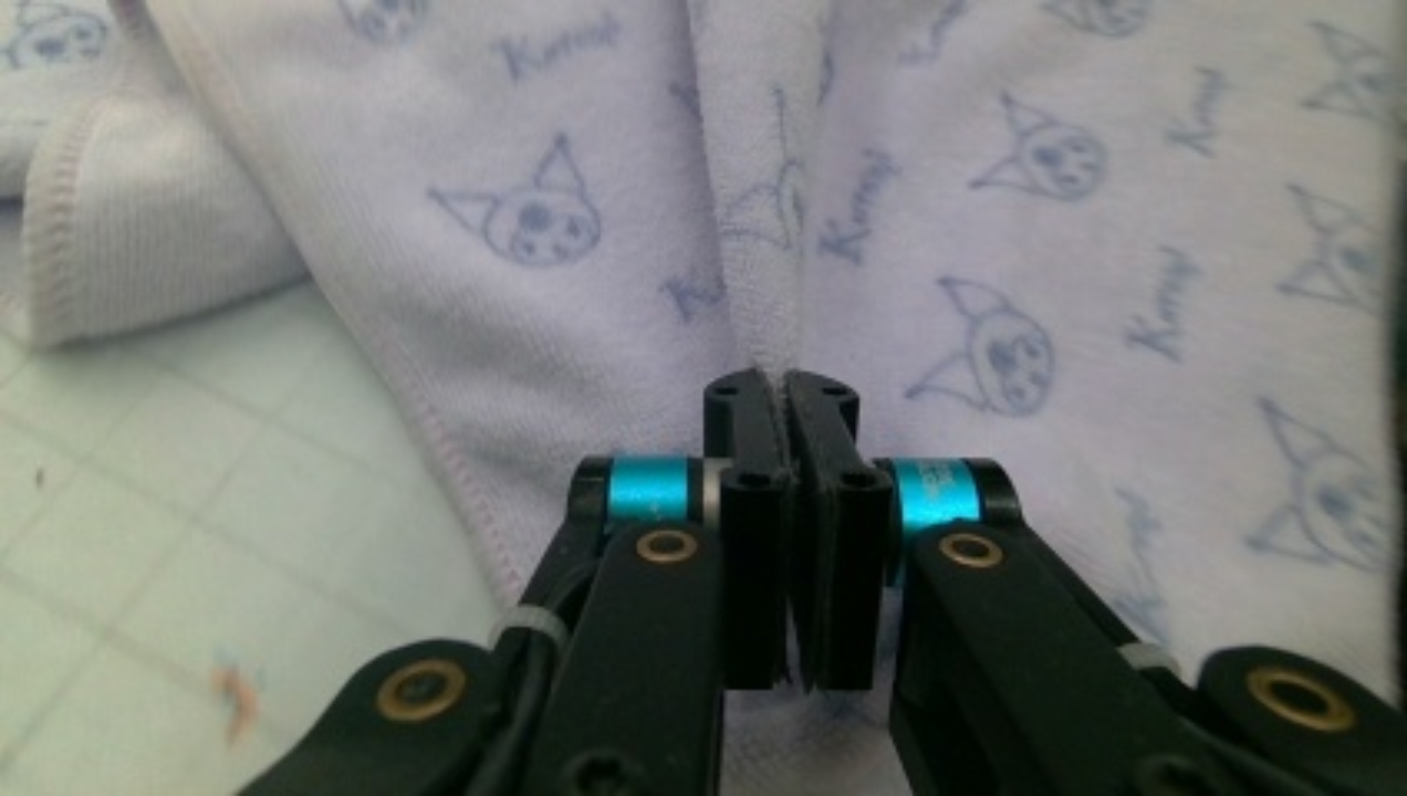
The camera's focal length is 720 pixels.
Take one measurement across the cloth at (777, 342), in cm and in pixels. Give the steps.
Physical size ≈ 16.9 cm
Edge pixels: (361, 340), (1386, 346)
Size in pixels = √((1386 − 361)² + (346 − 340)²) = 1025 px
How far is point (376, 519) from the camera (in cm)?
11.7
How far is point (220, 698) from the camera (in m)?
0.106
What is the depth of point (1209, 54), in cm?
16.3
